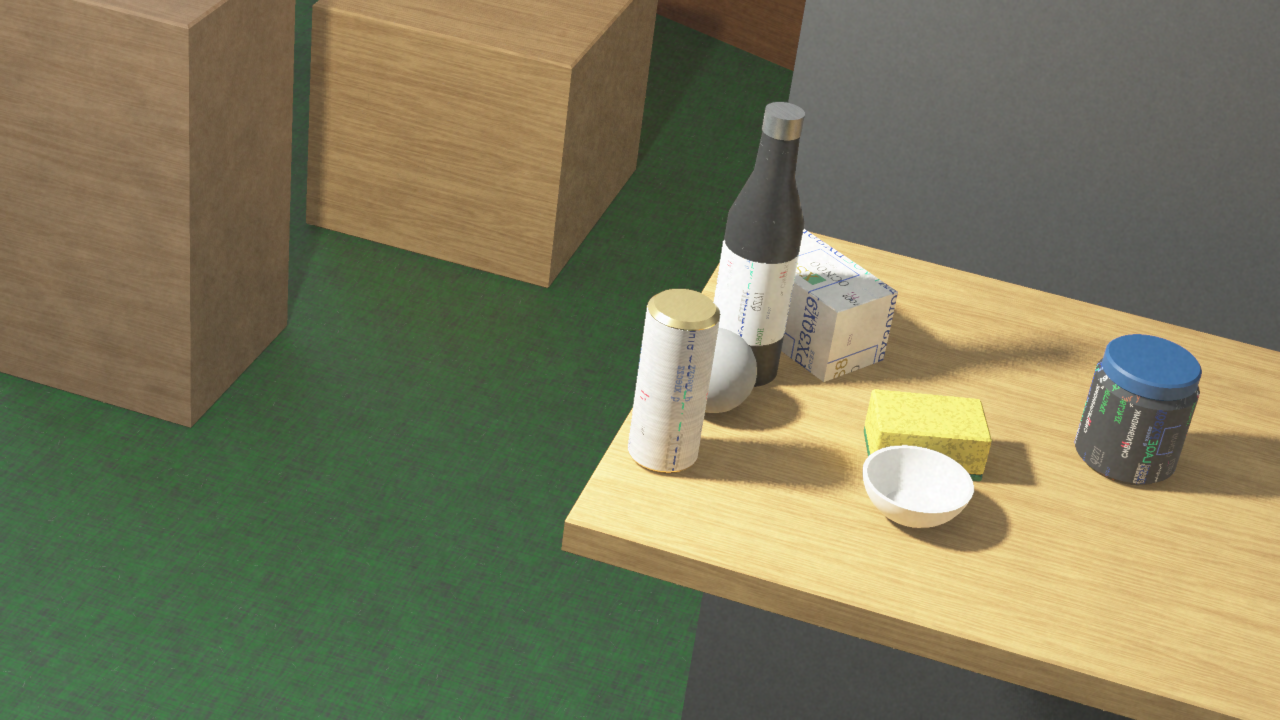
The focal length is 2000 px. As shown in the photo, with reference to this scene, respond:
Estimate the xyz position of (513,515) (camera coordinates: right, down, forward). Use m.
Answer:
(-0.189, 0.232, 2.974)

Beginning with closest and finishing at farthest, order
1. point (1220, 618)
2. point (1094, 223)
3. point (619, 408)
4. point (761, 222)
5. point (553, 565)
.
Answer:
1. point (1220, 618)
2. point (761, 222)
3. point (1094, 223)
4. point (553, 565)
5. point (619, 408)

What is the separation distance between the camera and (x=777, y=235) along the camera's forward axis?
5.004 ft

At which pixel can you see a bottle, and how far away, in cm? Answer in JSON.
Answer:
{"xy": [764, 243], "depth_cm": 152.7}

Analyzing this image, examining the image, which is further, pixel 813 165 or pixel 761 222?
pixel 813 165

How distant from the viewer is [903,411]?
4.996 feet

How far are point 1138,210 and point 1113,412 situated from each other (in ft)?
1.456

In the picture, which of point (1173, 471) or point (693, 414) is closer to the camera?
point (693, 414)

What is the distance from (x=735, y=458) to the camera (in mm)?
1515

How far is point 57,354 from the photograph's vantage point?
3066mm

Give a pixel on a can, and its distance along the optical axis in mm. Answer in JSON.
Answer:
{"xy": [673, 380], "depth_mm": 1438}

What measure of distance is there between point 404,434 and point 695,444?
5.518 feet

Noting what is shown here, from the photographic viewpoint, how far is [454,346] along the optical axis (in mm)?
3340

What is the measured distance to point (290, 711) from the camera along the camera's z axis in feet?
8.448

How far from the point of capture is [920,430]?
1.504 metres

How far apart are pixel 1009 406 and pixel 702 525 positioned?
1.061 ft

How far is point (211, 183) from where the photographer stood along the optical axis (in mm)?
2897

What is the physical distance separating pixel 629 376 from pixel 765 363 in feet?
5.703

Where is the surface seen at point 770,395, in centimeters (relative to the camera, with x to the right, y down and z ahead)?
(10.4, 2.8, 159.4)
